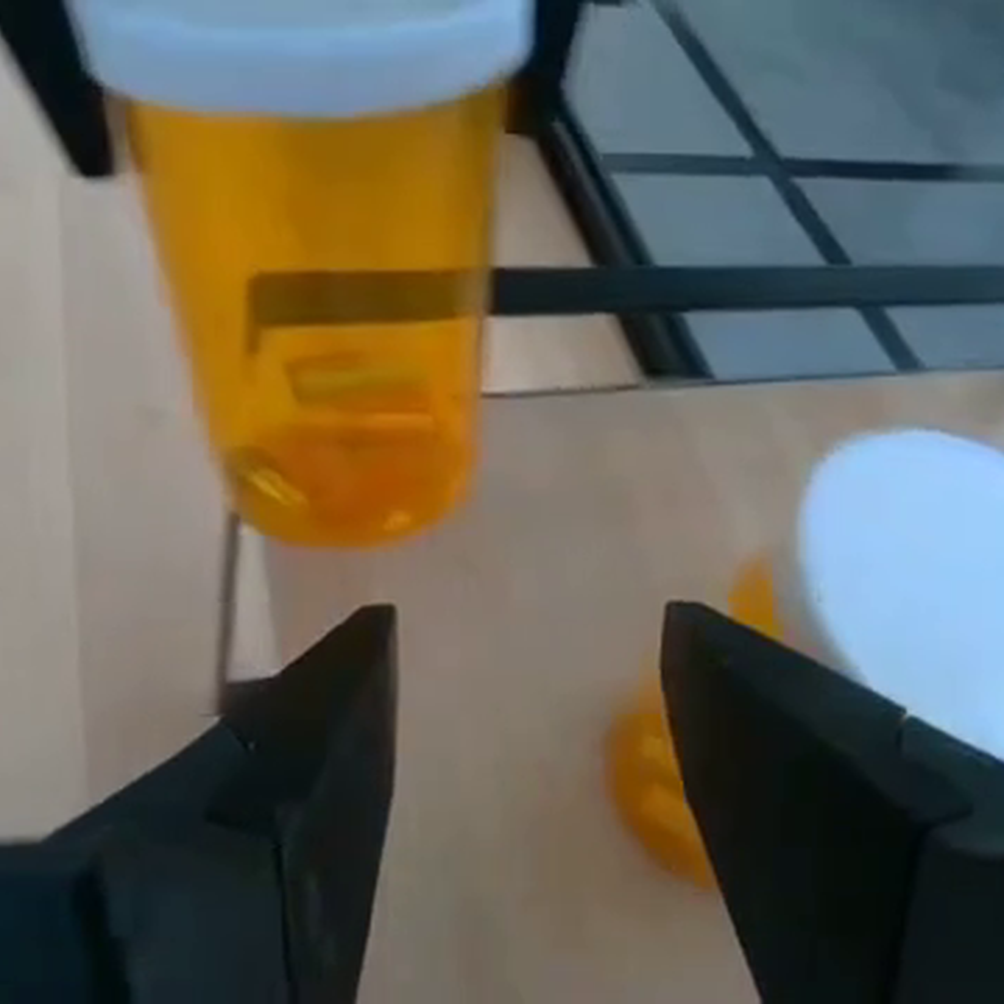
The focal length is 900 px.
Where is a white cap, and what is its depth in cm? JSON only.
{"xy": [221, 57], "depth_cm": 8.5}
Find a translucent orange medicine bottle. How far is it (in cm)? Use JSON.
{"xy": [313, 107], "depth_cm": 8.8}
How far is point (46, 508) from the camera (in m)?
0.30
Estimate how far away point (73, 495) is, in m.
0.31
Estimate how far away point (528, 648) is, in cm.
15.4
